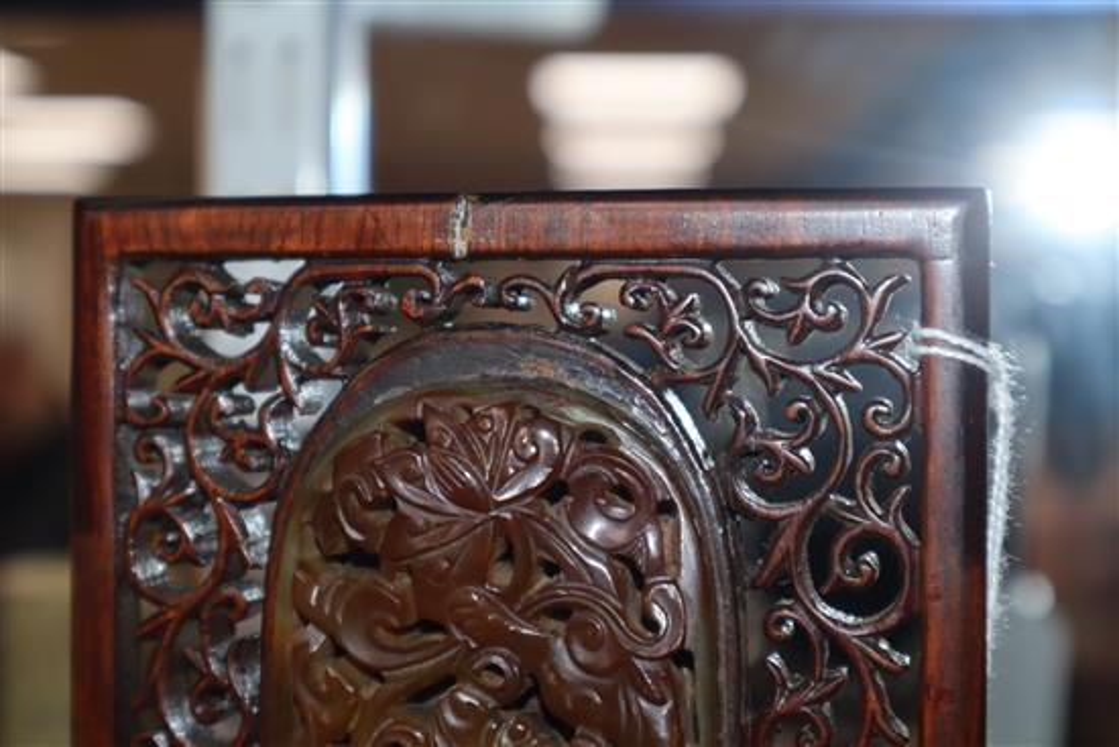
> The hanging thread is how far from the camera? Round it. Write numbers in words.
Twenty-five centimetres
